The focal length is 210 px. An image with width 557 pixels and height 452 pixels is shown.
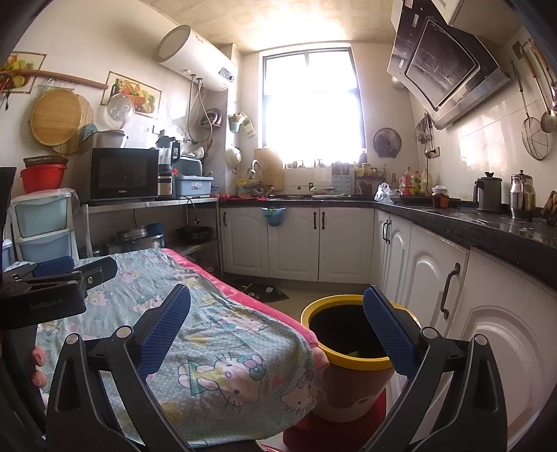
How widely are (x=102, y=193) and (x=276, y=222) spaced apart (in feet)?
3.94

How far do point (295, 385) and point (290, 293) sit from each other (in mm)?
1458

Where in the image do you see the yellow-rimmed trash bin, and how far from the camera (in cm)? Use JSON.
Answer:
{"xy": [348, 361], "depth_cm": 28.2}

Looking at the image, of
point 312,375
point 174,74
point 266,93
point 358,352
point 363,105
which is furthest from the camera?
point 266,93

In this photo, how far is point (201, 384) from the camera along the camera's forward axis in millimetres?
192

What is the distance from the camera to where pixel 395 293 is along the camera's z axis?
790 mm

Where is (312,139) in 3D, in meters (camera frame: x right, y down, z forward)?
(0.387, -0.945, 2.130)

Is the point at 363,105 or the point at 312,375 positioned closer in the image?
the point at 312,375

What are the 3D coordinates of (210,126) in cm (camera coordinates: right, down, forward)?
(-63.8, -98.8, 183.5)

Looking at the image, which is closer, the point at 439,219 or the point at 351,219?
the point at 439,219

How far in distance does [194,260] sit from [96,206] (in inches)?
33.59

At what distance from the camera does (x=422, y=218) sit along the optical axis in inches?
18.90

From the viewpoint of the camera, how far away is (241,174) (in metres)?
2.27

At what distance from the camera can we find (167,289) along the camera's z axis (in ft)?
1.50

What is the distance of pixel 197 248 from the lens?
5.006 ft

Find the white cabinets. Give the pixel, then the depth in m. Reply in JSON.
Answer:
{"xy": [434, 288], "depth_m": 0.416}

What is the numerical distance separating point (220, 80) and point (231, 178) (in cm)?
106.5

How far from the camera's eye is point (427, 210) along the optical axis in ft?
1.85

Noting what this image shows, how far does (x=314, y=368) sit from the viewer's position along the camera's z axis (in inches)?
10.91
